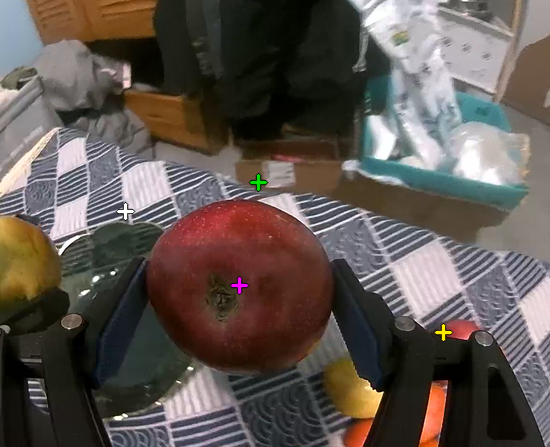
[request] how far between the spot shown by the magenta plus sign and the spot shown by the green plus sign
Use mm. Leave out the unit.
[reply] 681
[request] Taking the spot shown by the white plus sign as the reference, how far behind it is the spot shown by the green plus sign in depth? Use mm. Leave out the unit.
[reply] 356
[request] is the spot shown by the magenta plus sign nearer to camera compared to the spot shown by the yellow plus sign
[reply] Yep.
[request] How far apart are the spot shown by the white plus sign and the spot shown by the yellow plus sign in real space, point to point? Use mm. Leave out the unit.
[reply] 441
